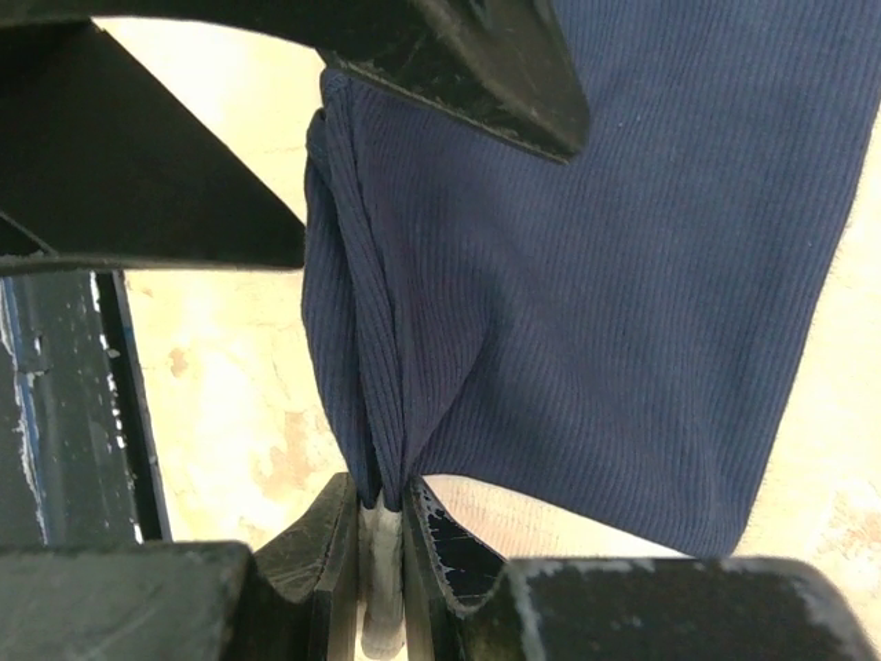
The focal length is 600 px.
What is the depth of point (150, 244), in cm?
13.9
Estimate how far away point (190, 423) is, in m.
0.258
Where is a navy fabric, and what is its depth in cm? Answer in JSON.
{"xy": [560, 309], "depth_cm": 17.1}
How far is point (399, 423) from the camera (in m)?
0.139
